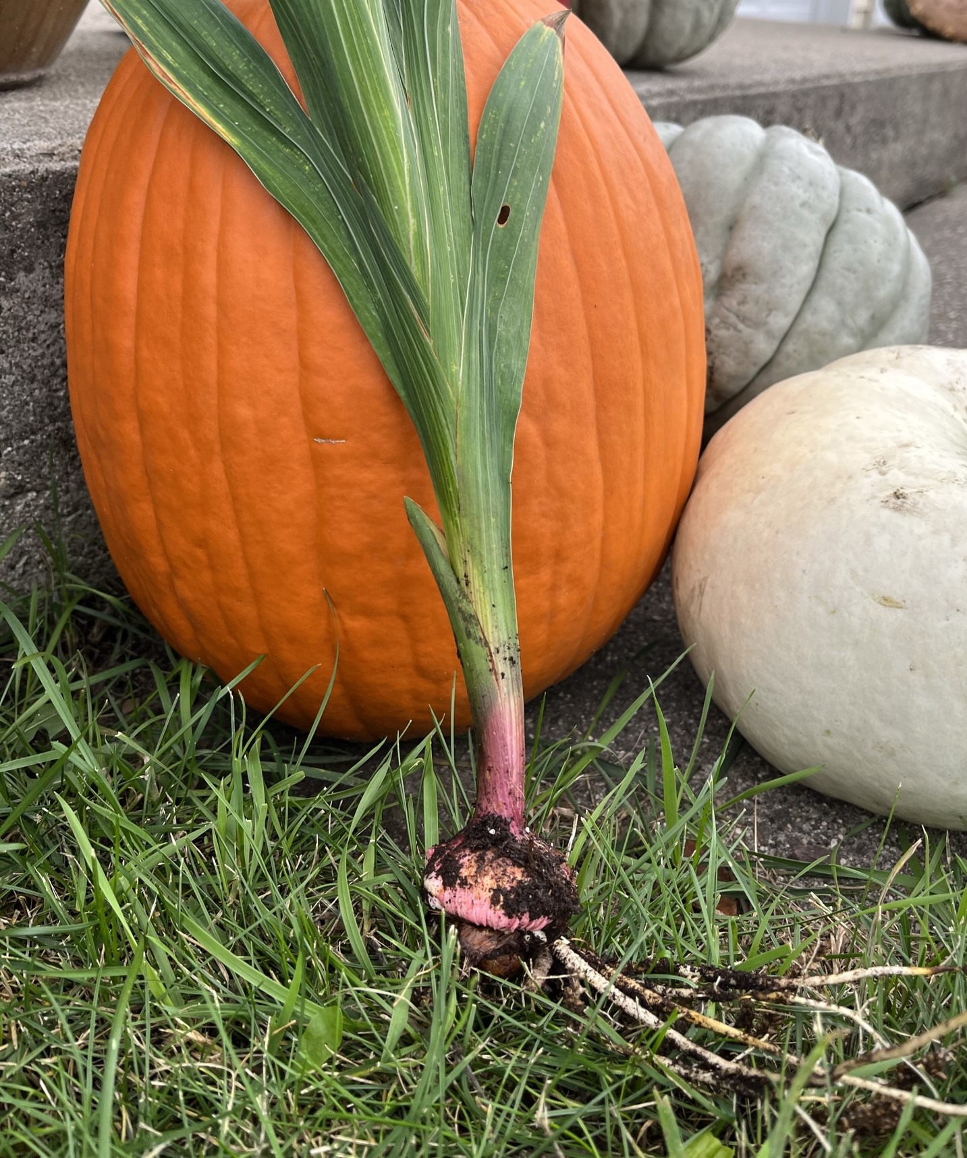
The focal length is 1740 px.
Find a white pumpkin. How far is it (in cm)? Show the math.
Position in the image: (790, 257)
Endpoints: (716, 118), (843, 355)
Size in pixels = √((843 − 716)² + (355 − 118)²) = 269 px
Physical size ≈ 18.0 cm
Distance = focal length × physical size ÷ size in pixels = 1740 × 18.0 ÷ 269 = 116.4 cm
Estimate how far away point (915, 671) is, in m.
0.890
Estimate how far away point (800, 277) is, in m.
1.152
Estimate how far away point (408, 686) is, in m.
0.949
